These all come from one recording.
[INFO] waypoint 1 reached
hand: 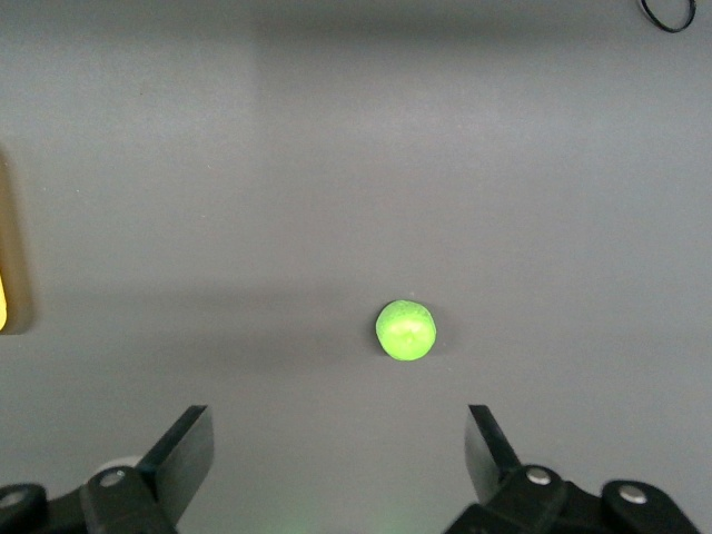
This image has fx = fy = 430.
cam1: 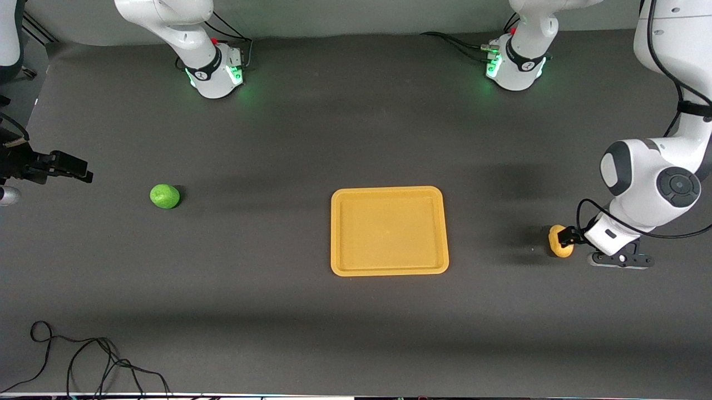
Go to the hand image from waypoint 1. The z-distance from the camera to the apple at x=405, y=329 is 52.3 centimetres.
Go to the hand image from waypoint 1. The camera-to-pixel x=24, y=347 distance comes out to 60.0 centimetres.
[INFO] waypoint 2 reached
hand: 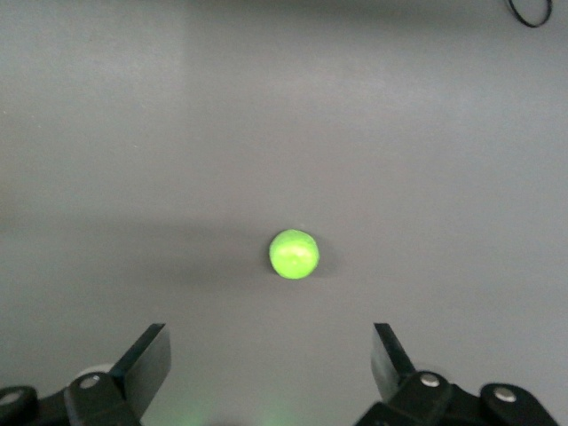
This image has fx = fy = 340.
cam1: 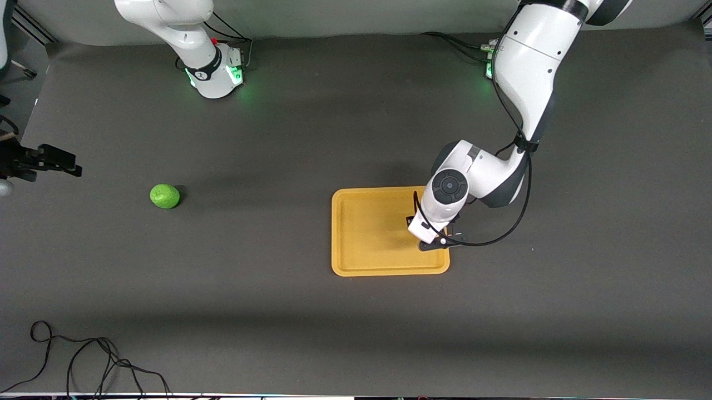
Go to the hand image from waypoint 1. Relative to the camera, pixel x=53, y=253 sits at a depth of 57.0 centimetres.
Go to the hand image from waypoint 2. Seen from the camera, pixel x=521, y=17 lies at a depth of 48.7 centimetres.
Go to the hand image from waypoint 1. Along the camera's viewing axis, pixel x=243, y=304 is 58.5 centimetres out.
